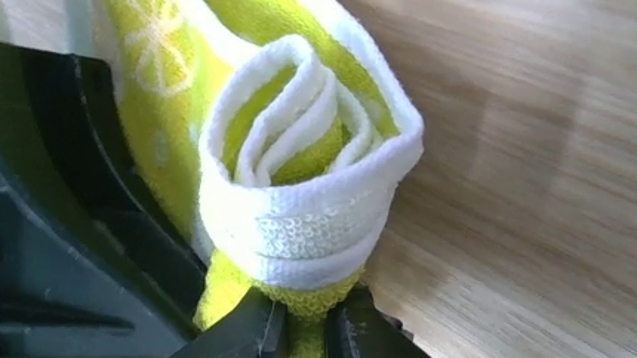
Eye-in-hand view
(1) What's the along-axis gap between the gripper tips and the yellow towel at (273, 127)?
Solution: 1.0 cm
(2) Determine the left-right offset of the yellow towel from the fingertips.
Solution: left by 0.7 cm
